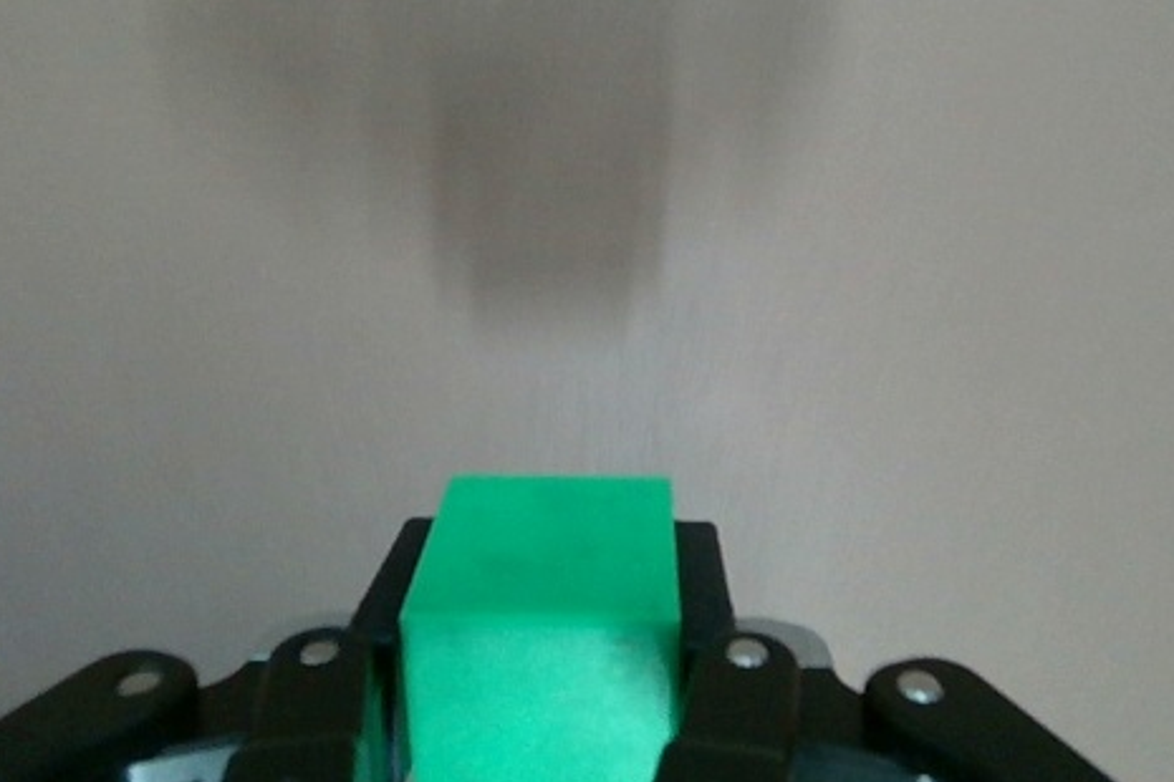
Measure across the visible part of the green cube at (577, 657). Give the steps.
Real span ≈ 3.3 cm
Opposite edges: (405, 657), (677, 657)
Apparent span = 677 − 405 = 272 px
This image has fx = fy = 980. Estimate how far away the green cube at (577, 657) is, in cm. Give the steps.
Depth = focal length × real span / apparent span = 980 × 3.3 / 272 = 11.9 cm
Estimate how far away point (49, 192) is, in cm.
21.0
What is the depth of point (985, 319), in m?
0.216
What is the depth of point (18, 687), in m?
0.245
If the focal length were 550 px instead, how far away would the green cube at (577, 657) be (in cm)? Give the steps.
Depth = focal length × real span / apparent span = 550 × 3.3 / 272 = 6.7 cm
